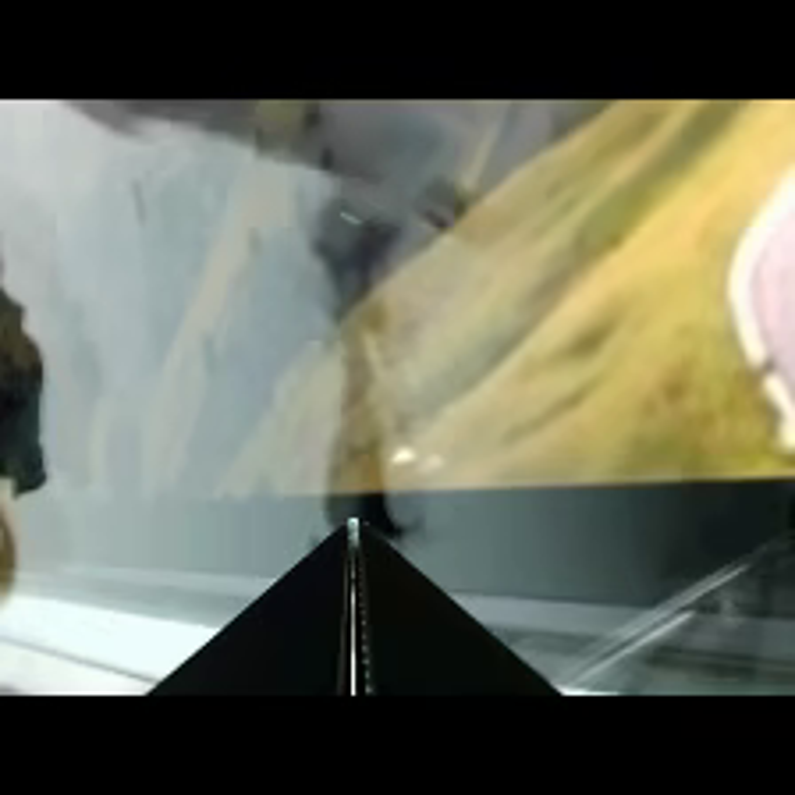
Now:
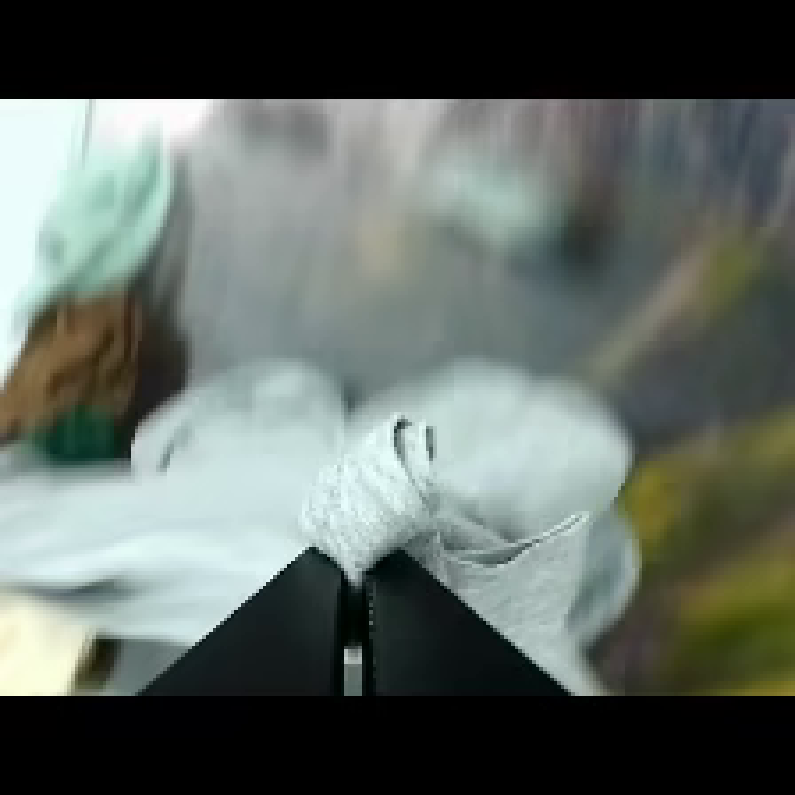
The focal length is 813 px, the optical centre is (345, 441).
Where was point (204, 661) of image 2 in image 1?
on the gripper
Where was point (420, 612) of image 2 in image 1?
on the gripper
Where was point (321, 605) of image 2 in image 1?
on the gripper
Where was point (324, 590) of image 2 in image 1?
on the gripper
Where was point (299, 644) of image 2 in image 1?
on the gripper
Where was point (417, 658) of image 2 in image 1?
on the gripper
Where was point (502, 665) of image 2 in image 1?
on the gripper
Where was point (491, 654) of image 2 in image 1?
on the gripper
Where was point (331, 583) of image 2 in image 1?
on the gripper
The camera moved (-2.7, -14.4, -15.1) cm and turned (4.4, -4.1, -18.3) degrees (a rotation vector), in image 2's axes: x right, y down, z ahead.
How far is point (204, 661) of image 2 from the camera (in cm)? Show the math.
Same point in image 1: it moves with the camera, so can't triangulate
Estimated depth ≈ 12.7 cm
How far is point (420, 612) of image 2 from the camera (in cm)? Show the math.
Same point in image 1: it moves with the camera, so can't triangulate
Estimated depth ≈ 15.3 cm
